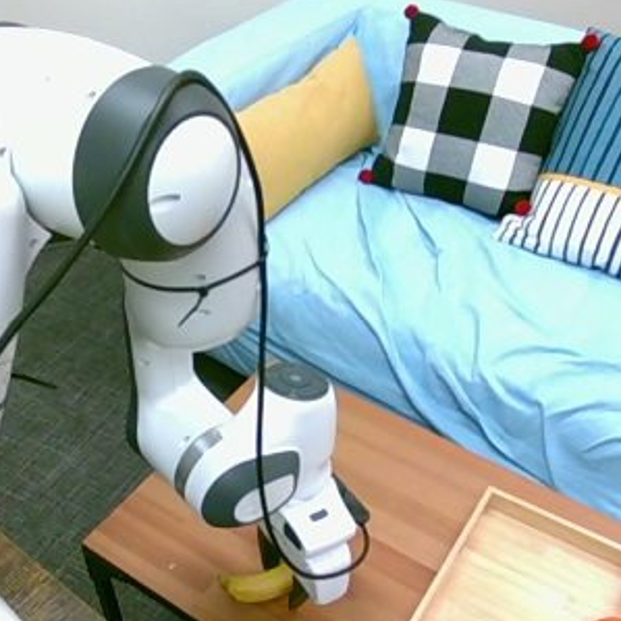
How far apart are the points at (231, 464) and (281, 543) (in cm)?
22.0
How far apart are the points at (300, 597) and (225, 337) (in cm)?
48.1
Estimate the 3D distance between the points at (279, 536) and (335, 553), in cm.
9.7
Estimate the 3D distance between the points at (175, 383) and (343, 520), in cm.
24.3
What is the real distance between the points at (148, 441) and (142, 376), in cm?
8.1
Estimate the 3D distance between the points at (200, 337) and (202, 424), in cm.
20.3
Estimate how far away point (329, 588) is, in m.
0.915
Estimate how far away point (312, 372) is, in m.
0.840
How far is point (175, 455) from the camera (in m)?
0.817
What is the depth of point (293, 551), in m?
0.950
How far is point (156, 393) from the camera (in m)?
0.791
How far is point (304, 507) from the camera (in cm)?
89.3
